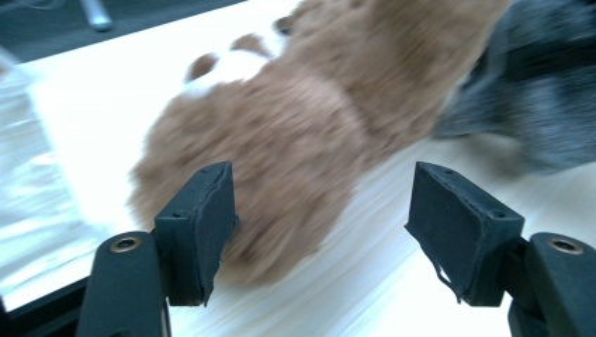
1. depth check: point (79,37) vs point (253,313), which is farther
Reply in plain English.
Checking point (79,37) against point (253,313), the farther from the camera turns out to be point (79,37).
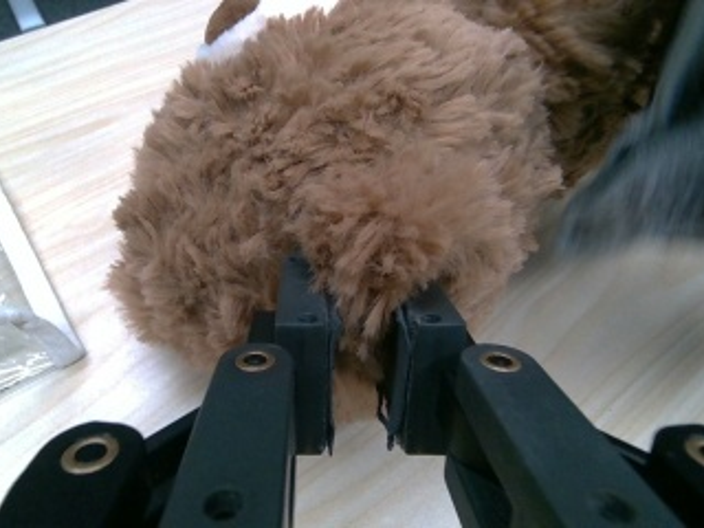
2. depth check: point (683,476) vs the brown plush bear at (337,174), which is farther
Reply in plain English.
Checking point (683,476) against the brown plush bear at (337,174), the farther from the camera turns out to be the brown plush bear at (337,174).
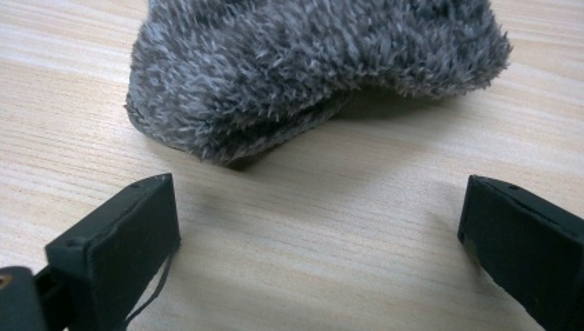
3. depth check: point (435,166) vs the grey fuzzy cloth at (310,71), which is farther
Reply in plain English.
Checking point (435,166) against the grey fuzzy cloth at (310,71), the farther from the camera turns out to be point (435,166).
